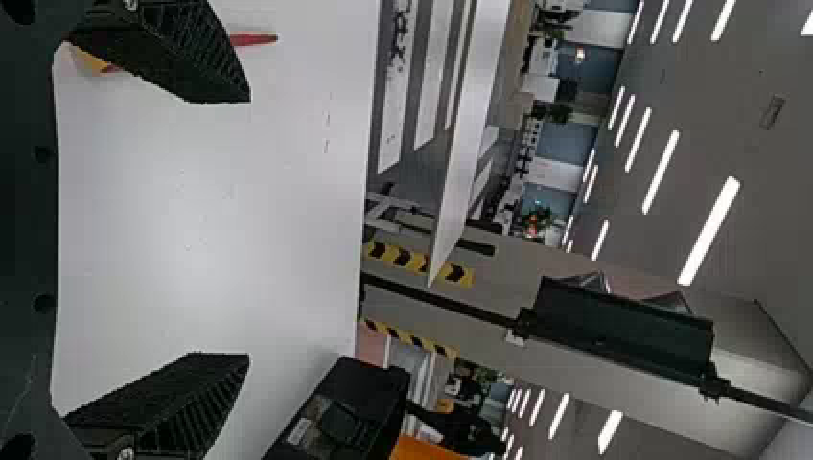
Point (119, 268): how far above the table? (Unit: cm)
0.0

